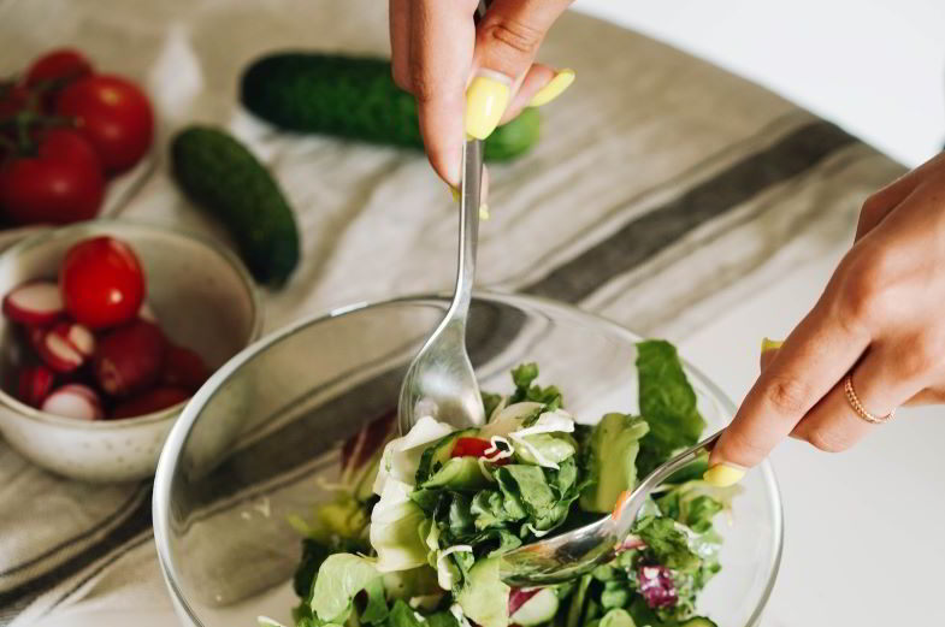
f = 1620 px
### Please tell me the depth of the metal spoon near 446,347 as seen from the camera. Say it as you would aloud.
fifty-nine centimetres

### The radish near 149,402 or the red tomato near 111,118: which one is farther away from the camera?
the red tomato

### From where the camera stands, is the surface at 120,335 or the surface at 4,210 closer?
the surface at 120,335

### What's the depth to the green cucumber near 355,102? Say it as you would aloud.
eighty-one centimetres

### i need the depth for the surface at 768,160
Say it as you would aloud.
eighty centimetres

